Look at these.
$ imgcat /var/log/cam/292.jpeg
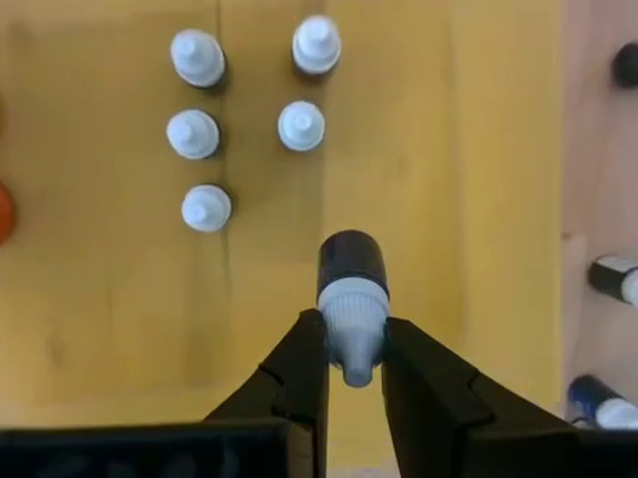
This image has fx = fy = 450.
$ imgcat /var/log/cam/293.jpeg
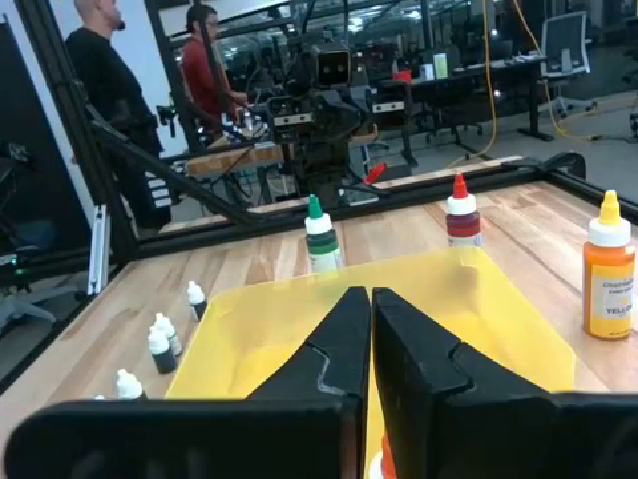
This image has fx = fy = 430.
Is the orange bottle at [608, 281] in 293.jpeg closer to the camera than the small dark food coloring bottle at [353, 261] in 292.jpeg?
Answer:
No.
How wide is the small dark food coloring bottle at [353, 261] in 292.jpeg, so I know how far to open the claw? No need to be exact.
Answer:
16 millimetres.
